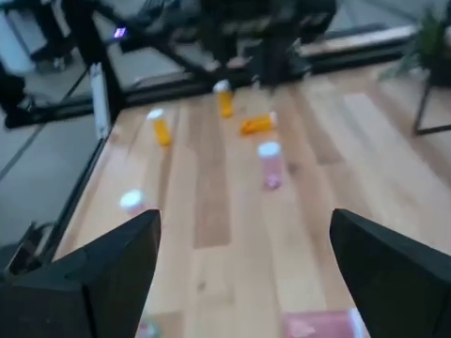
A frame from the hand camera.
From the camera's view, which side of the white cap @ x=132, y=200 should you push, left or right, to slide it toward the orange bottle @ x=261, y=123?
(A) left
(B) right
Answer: A
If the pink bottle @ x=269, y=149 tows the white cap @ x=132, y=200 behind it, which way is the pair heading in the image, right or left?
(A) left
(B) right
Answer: B
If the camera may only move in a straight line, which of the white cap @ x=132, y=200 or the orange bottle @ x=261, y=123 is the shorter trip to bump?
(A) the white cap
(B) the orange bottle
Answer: A
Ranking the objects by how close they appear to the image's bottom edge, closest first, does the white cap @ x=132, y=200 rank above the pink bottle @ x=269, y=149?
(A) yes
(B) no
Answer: A
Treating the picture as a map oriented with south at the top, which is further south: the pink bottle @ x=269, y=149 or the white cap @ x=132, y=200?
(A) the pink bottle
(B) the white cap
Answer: A
